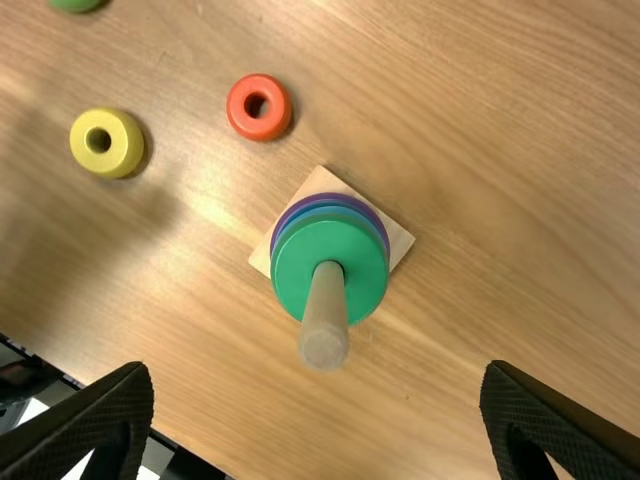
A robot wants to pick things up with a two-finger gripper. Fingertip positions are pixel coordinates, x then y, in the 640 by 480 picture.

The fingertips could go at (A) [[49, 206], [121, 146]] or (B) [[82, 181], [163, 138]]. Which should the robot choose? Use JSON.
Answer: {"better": "B", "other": "finger_hits_object"}

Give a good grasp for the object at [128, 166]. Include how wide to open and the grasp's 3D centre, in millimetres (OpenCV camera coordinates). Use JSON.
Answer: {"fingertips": [[110, 190], [119, 94]], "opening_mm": 68, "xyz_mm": [-143, -71, 277]}

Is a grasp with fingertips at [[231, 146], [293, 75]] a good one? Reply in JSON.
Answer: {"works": true}

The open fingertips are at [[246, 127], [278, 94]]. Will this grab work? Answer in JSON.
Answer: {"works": false, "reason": "too_narrow"}

